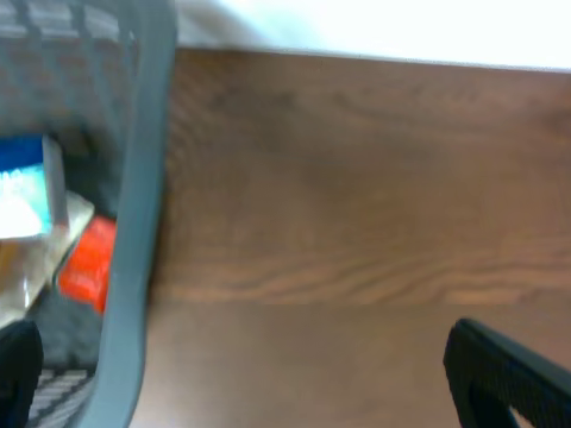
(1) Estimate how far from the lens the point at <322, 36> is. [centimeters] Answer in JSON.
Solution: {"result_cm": 53.2}
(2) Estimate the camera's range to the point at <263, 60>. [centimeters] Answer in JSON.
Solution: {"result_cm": 54.6}
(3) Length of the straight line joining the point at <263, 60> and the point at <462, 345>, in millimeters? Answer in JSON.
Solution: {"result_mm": 522}
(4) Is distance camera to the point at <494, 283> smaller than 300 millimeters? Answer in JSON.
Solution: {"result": false}
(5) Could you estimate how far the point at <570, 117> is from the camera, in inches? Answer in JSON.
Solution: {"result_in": 23.8}
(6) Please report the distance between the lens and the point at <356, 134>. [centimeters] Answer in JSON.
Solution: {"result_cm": 53.5}
